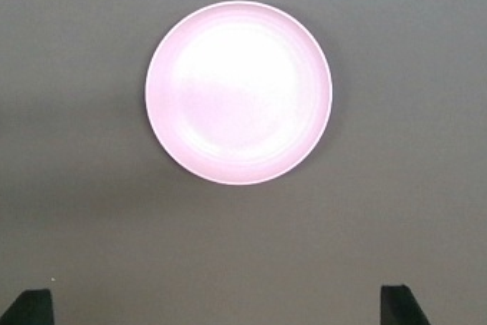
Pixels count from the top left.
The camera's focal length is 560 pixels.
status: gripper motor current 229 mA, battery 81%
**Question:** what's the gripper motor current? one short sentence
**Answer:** The gripper motor current is 229 mA.

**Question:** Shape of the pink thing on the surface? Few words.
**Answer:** Round, a circle

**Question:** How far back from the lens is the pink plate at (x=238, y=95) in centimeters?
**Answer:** Approximately 60.0 centimeters

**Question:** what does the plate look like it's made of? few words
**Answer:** Probably plastic

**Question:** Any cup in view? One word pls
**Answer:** No

